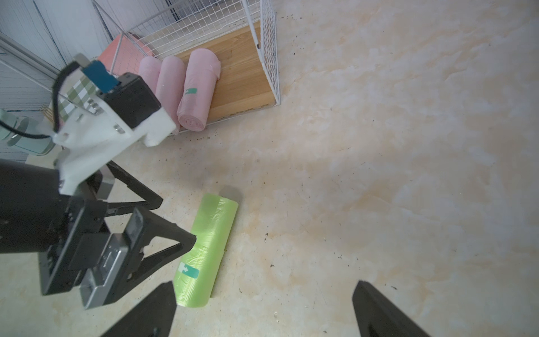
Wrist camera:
Give the position of the small teal label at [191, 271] in the camera frame (x right, y up, z backward), in millimetres. -> [-87, -102, -223]
quick one: x, y, z of the roll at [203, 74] from the camera in millimetres? axes x right, y up, z backward. -> [-101, 157, -305]
